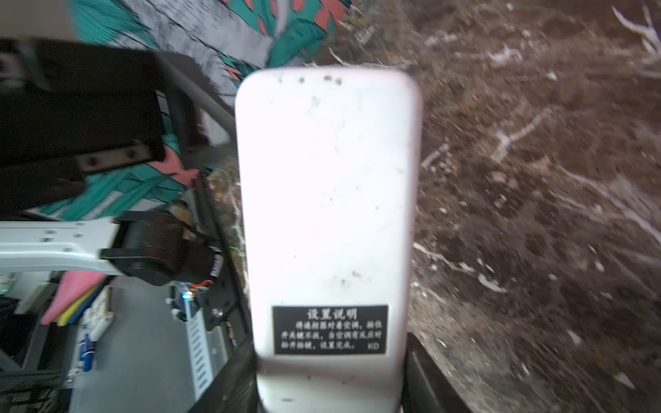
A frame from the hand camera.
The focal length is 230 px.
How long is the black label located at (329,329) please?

1.4 in

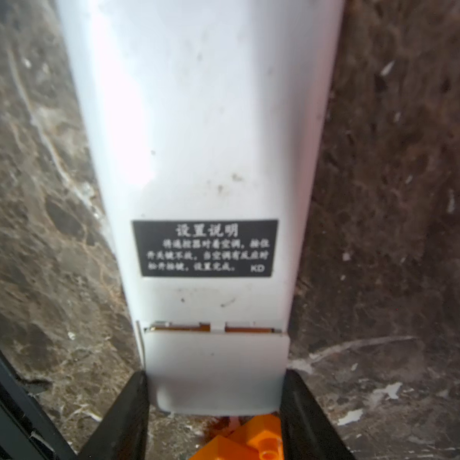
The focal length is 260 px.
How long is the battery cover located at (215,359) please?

1.8 in

